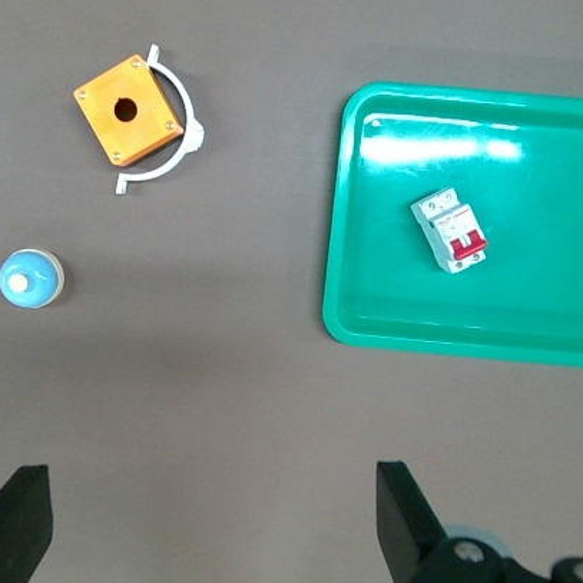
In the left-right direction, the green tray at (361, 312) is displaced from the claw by 13 centimetres to the right.
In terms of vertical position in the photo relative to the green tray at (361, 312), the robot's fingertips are further down.
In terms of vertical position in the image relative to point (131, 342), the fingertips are further down.
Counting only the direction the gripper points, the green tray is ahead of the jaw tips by 42 centimetres.
